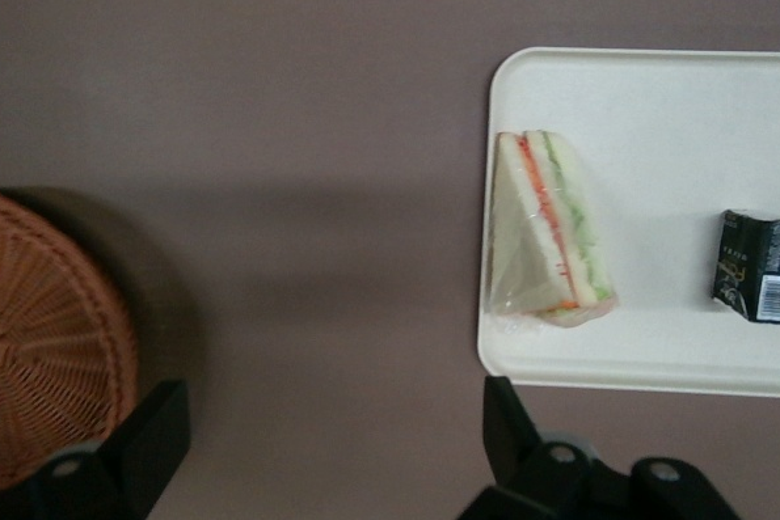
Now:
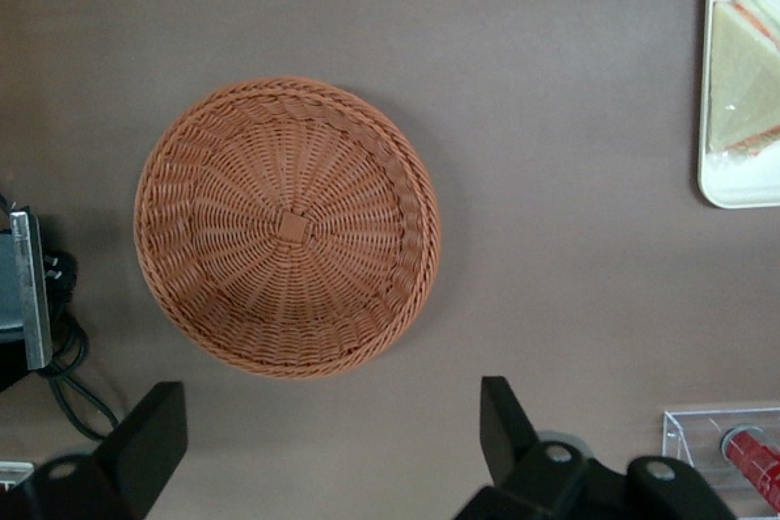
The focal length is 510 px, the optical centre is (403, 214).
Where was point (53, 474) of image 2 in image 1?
on the gripper
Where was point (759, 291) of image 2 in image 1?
hidden
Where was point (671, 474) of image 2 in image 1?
on the gripper
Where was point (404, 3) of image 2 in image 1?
[131, 102]
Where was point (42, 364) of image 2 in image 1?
out of view
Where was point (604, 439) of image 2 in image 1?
out of view
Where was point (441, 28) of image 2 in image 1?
[173, 134]
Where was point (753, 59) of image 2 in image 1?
[516, 218]
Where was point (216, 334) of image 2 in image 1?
out of view
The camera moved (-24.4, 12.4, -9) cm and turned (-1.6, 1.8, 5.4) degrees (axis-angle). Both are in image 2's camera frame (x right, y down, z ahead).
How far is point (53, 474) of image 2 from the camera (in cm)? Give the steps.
Same point in image 1: it moves with the camera, so can't triangulate
Depth by eye ≈ 9.7 cm
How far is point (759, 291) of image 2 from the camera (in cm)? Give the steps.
Same point in image 1: hidden, so can't triangulate
Depth by eye ≈ 54.0 cm
